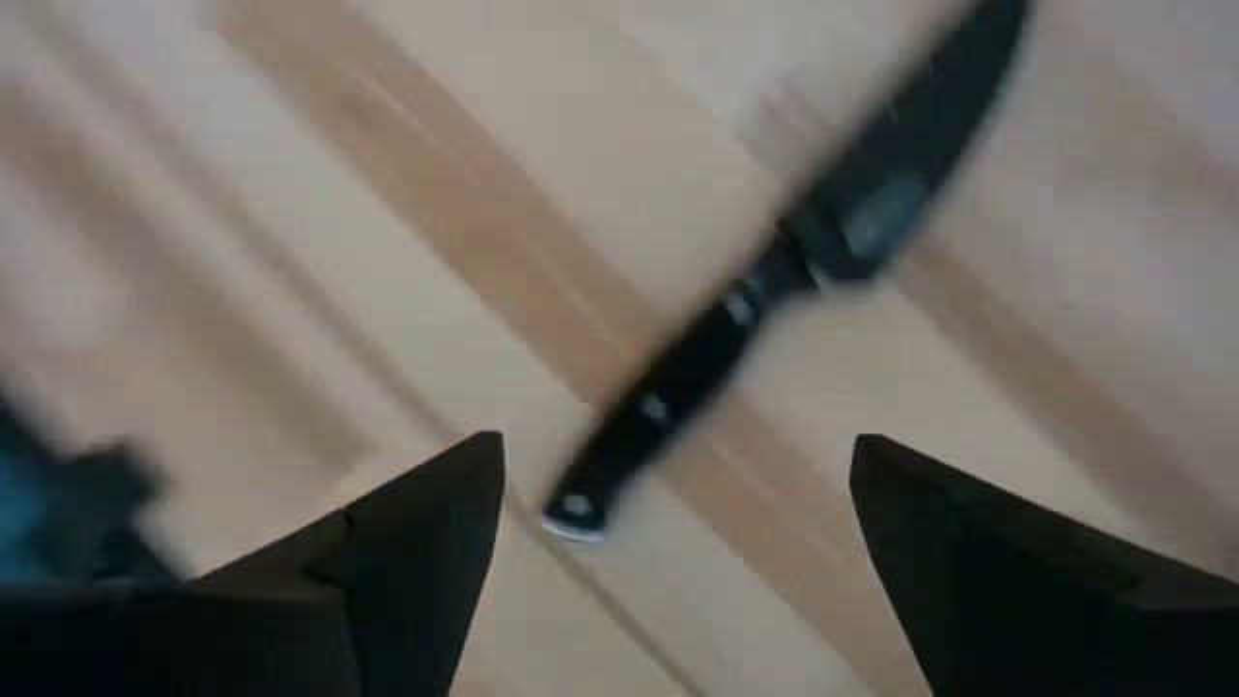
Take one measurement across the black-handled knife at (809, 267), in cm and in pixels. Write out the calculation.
True size ≈ 18.3 cm
Edges: (566, 537), (1019, 36)
Size in the image = √((1019 − 566)² + (537 − 36)²) = 675 px
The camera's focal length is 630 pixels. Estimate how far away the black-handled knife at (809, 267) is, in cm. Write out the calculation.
Depth = focal length × true size ÷ size in the image = 630 × 18.3 ÷ 675 = 17.1 cm
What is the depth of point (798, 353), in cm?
18.5
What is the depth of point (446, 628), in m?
0.08
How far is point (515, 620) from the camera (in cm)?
20.1
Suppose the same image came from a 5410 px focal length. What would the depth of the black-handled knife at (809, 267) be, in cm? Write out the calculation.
Depth = focal length × true size ÷ size in the image = 5410 × 18.3 ÷ 675 = 146.7 cm
